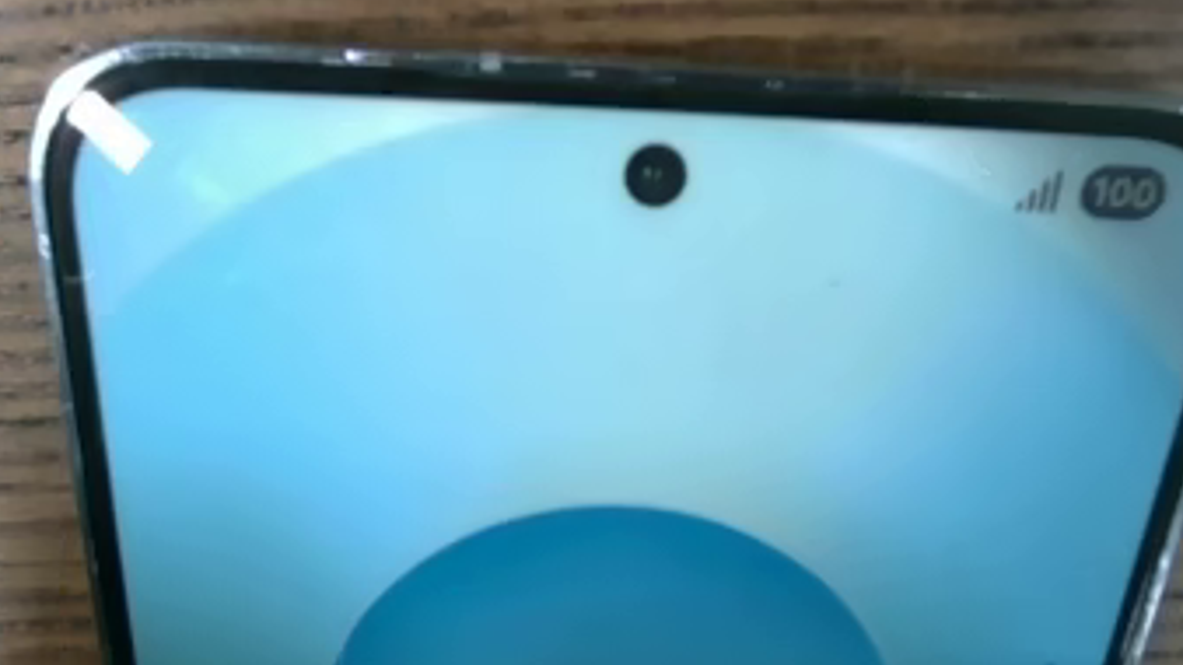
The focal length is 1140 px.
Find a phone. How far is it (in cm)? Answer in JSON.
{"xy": [645, 393], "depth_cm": 7.3}
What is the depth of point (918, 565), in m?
0.079
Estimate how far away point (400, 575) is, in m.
0.078
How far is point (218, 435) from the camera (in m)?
0.074
